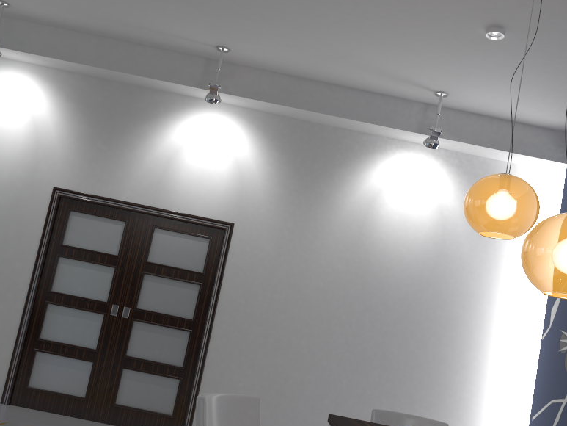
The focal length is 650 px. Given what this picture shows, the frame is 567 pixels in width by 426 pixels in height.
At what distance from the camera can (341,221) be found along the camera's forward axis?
6.29 m

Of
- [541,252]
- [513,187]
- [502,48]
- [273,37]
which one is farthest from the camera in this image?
[273,37]

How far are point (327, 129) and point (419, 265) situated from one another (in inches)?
62.7

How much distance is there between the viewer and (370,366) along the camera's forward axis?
609cm

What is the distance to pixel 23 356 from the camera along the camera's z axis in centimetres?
596

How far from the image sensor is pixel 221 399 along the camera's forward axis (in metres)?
3.38

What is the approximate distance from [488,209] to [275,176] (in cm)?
340

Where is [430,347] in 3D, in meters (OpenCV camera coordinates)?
(1.40, 1.28, 6.15)

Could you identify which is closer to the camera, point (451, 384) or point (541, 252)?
point (541, 252)

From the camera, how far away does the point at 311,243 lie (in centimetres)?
624

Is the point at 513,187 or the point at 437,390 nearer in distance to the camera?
the point at 513,187

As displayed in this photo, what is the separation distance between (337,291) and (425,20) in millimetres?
2641

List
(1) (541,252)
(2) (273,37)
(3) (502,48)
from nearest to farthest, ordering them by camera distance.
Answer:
1. (1) (541,252)
2. (3) (502,48)
3. (2) (273,37)

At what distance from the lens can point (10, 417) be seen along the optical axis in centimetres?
540

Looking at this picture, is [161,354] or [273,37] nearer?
[273,37]

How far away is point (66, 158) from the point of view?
625cm

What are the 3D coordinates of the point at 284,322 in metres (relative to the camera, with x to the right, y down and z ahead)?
(0.01, 1.04, 6.11)

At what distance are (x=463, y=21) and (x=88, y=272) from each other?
13.0 ft

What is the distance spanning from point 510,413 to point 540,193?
2.14 metres

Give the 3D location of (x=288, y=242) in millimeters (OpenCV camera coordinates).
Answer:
(49, 286, 6231)

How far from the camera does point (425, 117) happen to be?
20.3 ft

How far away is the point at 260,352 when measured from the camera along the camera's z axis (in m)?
6.06

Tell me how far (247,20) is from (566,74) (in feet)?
8.20
